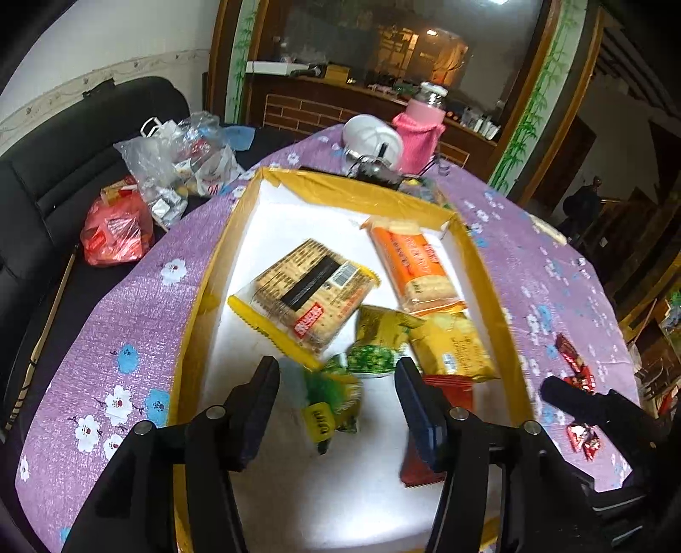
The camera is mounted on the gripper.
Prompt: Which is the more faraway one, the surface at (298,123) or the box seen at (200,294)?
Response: surface at (298,123)

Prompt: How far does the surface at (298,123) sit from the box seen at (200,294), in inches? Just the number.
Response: 48

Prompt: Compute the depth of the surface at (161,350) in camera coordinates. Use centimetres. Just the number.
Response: 15

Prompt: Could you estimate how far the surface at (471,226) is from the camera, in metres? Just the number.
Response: 0.38

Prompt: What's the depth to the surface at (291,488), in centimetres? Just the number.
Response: 12

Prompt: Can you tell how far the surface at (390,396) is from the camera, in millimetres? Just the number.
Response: 171

